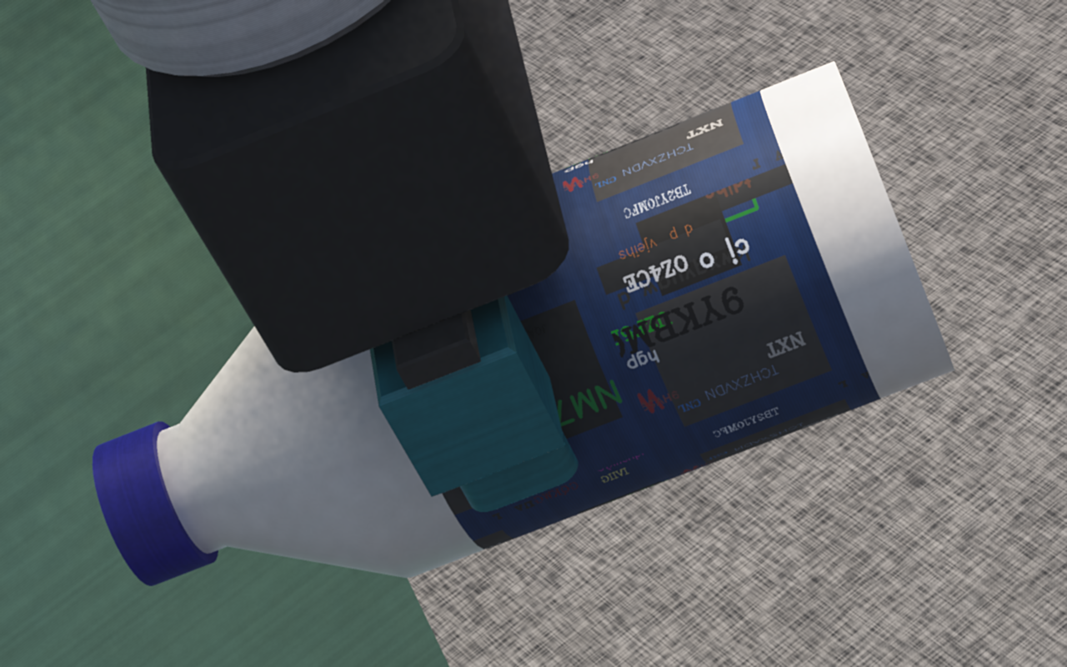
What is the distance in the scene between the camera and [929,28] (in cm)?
210.1

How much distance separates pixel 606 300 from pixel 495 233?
0.05 meters

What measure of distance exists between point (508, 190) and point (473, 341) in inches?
1.14

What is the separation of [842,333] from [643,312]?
0.04m

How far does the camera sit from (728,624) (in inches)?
68.80

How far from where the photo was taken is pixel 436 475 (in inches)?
19.68

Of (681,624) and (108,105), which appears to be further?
(681,624)

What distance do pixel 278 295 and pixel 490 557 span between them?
54.19 inches

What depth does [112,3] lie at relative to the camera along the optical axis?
0.46 m

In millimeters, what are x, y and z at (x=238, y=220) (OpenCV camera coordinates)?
(-48, -18, 465)

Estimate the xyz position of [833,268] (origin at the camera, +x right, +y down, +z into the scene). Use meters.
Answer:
(0.054, -0.012, 0.515)

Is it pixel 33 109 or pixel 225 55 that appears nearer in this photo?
pixel 225 55

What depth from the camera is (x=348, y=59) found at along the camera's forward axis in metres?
0.46

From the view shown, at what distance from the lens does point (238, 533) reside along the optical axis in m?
0.55

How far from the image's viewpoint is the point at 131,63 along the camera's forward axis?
582mm

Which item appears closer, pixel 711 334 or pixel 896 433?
pixel 711 334

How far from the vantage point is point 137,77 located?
1.919ft

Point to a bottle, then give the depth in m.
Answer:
(638, 338), 0.519 m
